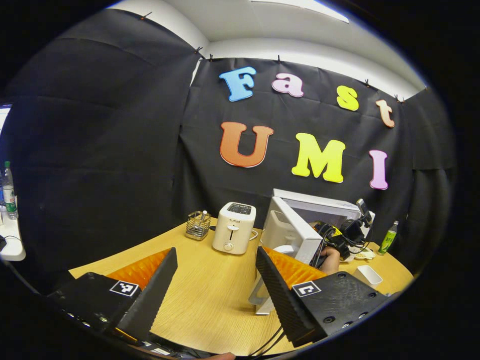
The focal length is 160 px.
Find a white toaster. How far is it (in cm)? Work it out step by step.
Pixel: (235, 220)
Endpoints: (216, 224), (251, 232)
Size in pixels = √((251 − 216)² + (232 − 224)²) = 36 px
Actual size ≈ 11.3 cm
Distance from the camera = focal length × actual size ÷ size in pixels = 160 × 11.3 ÷ 36 = 50.2 cm
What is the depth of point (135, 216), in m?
0.765
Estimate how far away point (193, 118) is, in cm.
89.1
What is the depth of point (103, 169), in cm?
59.0
